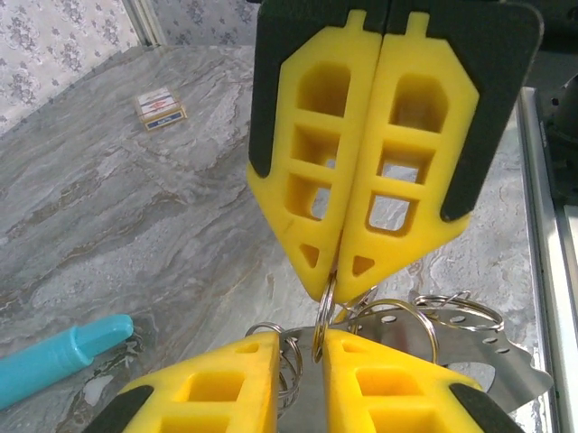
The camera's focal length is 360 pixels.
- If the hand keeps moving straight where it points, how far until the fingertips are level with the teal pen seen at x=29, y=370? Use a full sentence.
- Depth-wise, along the approach, the teal pen seen at x=29, y=370 lies in front of the fingers by 10.4 centimetres.
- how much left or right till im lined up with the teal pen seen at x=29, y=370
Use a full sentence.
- Compared with the fingertips, the teal pen seen at x=29, y=370 sits off to the side by 18.7 centimetres to the left.
